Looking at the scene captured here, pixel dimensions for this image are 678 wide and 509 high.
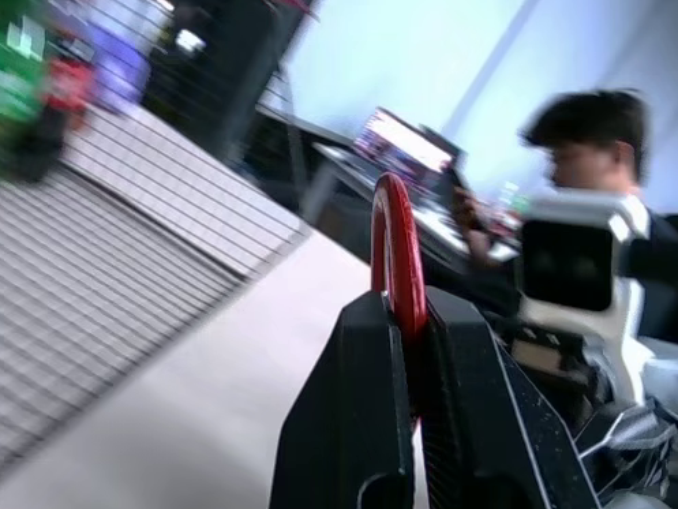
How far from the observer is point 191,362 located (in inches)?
12.63

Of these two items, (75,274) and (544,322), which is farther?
(75,274)

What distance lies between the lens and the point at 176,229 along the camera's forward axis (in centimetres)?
47.3

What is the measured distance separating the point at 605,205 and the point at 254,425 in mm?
213

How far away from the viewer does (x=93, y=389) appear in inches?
10.25

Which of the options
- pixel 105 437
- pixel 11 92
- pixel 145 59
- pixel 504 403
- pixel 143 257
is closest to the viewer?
pixel 504 403

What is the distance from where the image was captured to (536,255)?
0.215 m

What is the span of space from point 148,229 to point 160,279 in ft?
0.253

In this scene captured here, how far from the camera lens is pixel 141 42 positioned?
66.7cm

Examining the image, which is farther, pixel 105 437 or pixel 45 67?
pixel 45 67

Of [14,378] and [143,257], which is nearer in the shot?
[14,378]

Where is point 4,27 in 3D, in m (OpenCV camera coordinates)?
(-0.184, -0.125, 0.301)

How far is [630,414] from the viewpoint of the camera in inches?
6.99

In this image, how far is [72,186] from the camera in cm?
44.2

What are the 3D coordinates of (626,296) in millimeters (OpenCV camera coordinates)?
(110, 16, 202)

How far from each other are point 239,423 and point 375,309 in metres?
0.236

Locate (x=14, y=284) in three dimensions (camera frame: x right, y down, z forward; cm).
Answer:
(-17.9, 1.7, 29.8)

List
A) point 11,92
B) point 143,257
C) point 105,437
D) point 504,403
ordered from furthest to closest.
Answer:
1. point 143,257
2. point 11,92
3. point 105,437
4. point 504,403

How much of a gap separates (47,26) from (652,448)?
0.368m

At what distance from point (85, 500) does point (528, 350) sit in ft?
0.595

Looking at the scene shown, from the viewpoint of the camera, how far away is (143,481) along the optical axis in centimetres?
23.0

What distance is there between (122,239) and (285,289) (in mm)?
145

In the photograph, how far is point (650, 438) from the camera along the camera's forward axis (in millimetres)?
167
